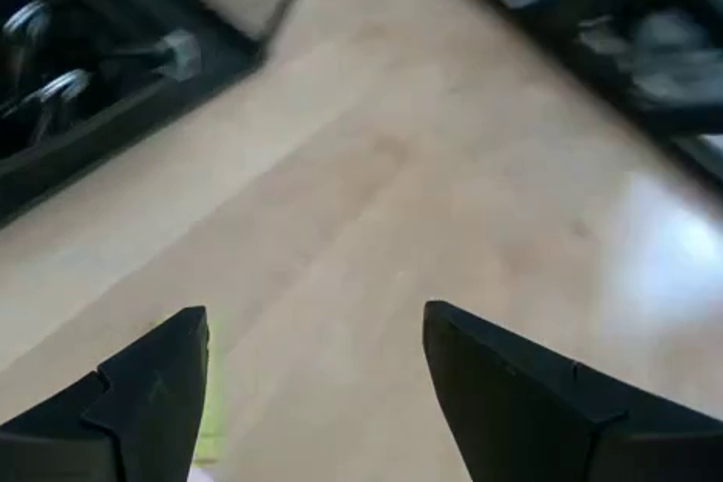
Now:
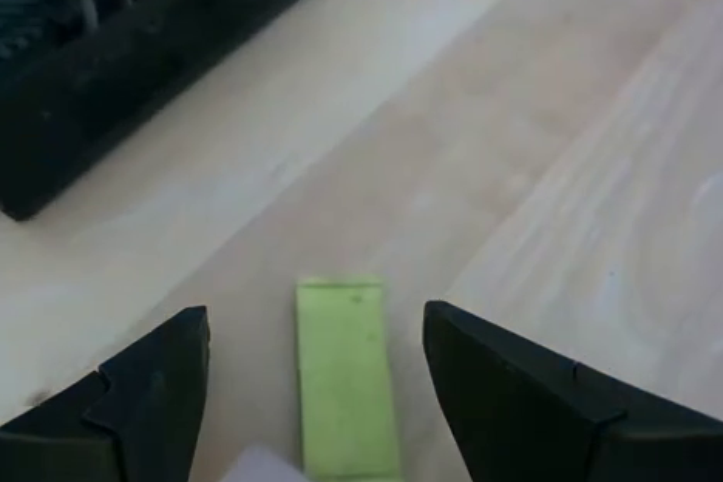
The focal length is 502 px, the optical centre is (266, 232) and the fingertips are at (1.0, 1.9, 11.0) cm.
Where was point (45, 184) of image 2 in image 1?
out of view
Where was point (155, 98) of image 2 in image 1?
[56, 185]
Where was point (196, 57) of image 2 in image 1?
[88, 162]
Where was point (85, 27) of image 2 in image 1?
[32, 137]
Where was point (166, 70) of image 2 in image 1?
[68, 168]
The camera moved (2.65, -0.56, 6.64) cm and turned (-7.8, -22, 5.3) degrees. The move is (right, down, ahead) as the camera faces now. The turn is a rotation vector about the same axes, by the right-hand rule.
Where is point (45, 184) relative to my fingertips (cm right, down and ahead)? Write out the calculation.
Match in image 1: out of view, so can't triangulate
Depth ≈ 12.7 cm
Right of the camera = (x - centre x) * depth / focal length = (45 - 266) * 12.7 / 502 = -5.6 cm
Down from the camera = (y - centre y) * depth / focal length = (184 - 232) * 12.7 / 502 = -1.2 cm
Offset = (right, down, depth) - fingertips = (-5.6, -1.2, 12.7) - (1.0, 1.9, 11.0) = (-6.6, -3.1, 1.7) cm
Would the fingertips close on that exact spot? no
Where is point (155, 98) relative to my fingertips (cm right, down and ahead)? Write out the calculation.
Match in image 1: (56, 185)
Lens distortion: small
Without the rotation = (56, 185) rotated by (7.8, 22, -5.3) degrees = (252, 131)
Shift in x = 252 - 155 = 97 px
Pixels from centre = 252 - 266 = -14 px
Depth = (focal length * move right - pixels from centre * move ahead) / shift = (502 * 2.65 - (-14) * 6.64) / 97 = (1330.3 - (-92.96)) / 97 = 1423.26 / 97 = 14.7 cm
Right of the camera = (x - centre x) * depth / focal length = (155 - 266) * 14.7 / 502 = -3.3 cm
Down from the camera = (y - centre y) * depth / focal length = (98 - 232) * 14.7 / 502 = -3.9 cm
Offset = (right, down, depth) - fingertips = (-3.3, -3.9, 14.7) - (1.0, 1.9, 11.0) = (-4.3, -5.8, 3.7) cm
Would the fingertips close on that exact spot? no
